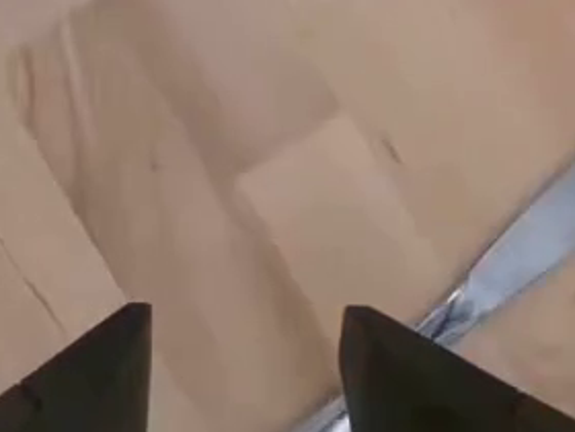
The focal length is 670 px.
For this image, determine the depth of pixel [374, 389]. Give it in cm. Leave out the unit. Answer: 9.5
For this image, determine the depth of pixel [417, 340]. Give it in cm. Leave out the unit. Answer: 9.5
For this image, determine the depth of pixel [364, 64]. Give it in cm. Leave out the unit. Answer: 21.6
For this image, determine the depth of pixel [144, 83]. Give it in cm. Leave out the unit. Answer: 22.1
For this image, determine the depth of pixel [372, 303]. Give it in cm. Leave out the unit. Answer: 21.4
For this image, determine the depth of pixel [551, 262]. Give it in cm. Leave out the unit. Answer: 21.0
